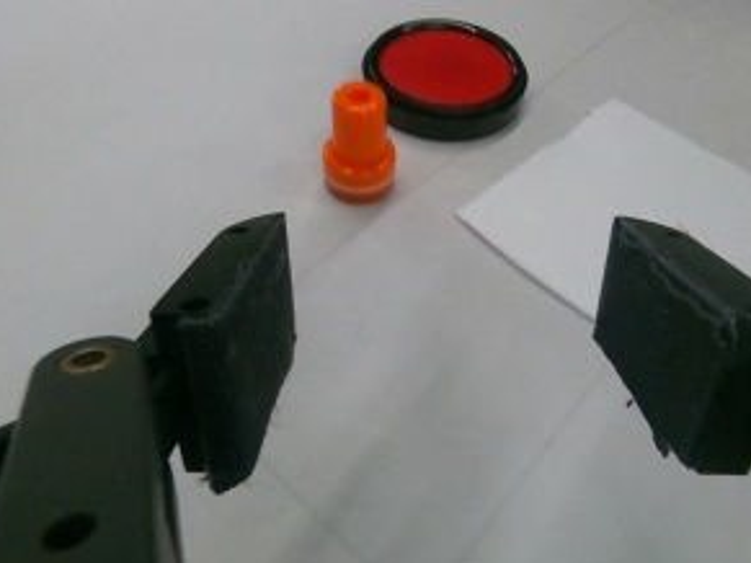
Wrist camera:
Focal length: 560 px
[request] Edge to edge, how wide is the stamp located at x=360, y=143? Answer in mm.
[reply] 22
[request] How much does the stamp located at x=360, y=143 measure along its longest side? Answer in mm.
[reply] 40
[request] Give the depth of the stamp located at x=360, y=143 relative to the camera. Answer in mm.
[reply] 187
